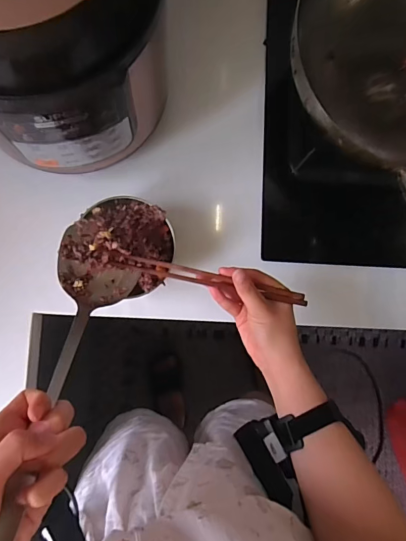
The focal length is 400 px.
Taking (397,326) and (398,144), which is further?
(397,326)

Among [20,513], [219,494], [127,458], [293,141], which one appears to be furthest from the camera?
[293,141]

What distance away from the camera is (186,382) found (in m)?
1.338

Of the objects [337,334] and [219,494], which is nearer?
[219,494]

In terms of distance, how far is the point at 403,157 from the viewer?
1.761 ft

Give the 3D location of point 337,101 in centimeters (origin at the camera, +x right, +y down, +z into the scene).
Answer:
(18.6, -23.4, 56.1)

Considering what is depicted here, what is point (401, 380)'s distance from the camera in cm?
146.7

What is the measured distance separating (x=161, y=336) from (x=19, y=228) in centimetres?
75.0

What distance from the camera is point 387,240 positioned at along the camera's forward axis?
0.617 meters

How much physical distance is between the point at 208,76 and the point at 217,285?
1.138 ft

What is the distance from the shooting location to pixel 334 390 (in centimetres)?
137.1

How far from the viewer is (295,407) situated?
1.414 feet

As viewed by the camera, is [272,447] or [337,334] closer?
[272,447]

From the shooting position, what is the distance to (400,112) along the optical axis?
0.566 m

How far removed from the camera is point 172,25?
62.0 centimetres

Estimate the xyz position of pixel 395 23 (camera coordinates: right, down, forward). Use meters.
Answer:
(0.257, -0.329, 0.540)

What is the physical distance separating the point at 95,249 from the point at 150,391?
3.199ft

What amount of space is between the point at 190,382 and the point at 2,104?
1.113 metres

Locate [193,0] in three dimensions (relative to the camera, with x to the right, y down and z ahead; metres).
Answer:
(-0.014, -0.412, 0.620)

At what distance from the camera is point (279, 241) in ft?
2.635

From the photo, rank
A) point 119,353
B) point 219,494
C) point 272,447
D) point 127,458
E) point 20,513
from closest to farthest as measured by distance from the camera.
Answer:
point 20,513
point 219,494
point 272,447
point 127,458
point 119,353

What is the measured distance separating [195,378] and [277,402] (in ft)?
3.021

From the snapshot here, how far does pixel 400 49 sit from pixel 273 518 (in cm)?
60.1
